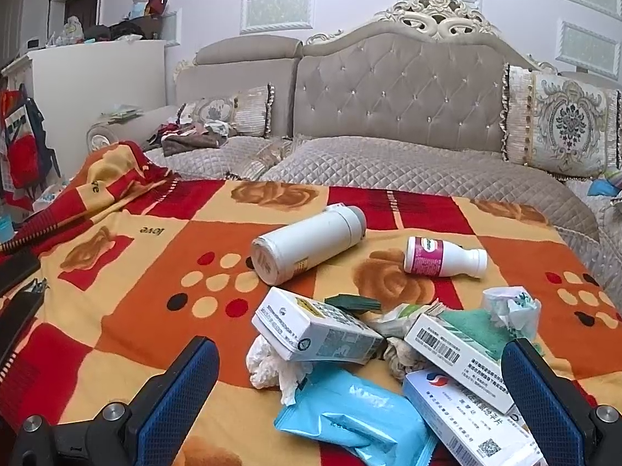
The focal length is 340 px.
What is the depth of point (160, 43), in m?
1.70
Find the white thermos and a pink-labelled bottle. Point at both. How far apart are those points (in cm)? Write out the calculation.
White thermos: at (303, 246), depth ≈ 41.5 cm
Pink-labelled bottle: at (441, 254), depth ≈ 42.9 cm
Difference across the image ≈ 17.5 cm
Depth difference = 42.9 - 41.5 = 1.4 cm
Straight-line distance = sqrt(difference across the image^2 + depth difference^2) = sqrt(17.5^2 + 1.4^2) = 17.6 cm
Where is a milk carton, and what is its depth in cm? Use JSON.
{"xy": [315, 327], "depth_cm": 22.7}
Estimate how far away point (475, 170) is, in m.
1.27
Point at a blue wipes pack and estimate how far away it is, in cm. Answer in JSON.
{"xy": [359, 425], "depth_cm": 22.5}
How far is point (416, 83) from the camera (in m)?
1.55
